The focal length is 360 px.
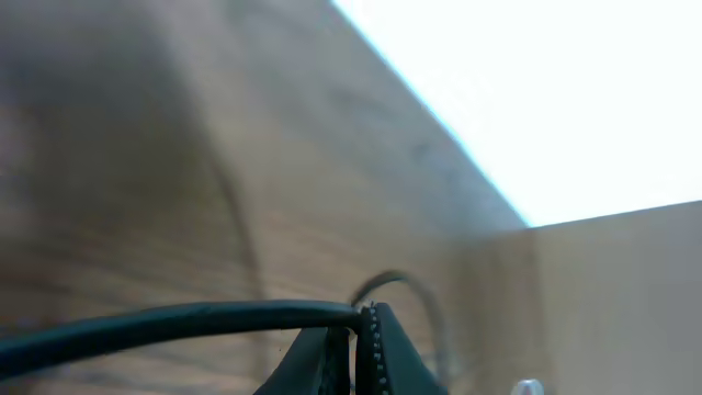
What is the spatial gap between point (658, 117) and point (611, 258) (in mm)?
360

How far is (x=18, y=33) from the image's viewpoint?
13.5 centimetres

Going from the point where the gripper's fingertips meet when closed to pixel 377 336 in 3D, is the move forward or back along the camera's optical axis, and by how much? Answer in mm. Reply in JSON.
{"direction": "back", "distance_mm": 20}

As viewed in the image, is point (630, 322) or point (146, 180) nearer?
point (146, 180)

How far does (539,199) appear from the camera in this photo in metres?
0.707

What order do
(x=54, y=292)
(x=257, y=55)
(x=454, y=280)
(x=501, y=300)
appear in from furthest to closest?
1. (x=501, y=300)
2. (x=454, y=280)
3. (x=257, y=55)
4. (x=54, y=292)

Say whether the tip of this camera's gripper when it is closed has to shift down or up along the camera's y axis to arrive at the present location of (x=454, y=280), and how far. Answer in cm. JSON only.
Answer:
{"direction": "down", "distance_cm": 6.5}

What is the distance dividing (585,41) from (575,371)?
623 millimetres

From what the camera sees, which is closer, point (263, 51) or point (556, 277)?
point (263, 51)

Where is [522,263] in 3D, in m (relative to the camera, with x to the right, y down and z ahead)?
(0.342, 0.133, 0.721)

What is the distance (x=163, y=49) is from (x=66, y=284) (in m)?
0.120

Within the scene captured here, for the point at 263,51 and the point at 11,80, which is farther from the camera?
the point at 263,51

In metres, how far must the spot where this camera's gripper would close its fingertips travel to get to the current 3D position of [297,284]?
0.135

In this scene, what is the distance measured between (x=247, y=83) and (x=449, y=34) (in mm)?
238

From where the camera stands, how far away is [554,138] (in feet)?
1.706

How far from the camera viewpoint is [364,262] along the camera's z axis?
0.287 m

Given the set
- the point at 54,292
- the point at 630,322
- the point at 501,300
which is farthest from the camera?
the point at 630,322

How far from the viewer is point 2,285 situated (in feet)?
0.388

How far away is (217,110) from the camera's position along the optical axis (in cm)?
20.1

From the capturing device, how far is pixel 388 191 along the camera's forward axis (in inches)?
13.41

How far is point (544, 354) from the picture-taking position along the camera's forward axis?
71.9cm

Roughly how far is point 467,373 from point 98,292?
38.6 centimetres

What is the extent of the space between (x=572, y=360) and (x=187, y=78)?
818 mm

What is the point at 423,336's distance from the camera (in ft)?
1.119

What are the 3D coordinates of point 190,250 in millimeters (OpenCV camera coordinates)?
(-79, 25, 172)

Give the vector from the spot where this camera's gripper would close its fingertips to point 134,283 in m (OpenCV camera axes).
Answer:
(-0.092, 0.002, 0.054)

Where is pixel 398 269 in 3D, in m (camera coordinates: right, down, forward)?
(0.041, 0.065, 0.326)
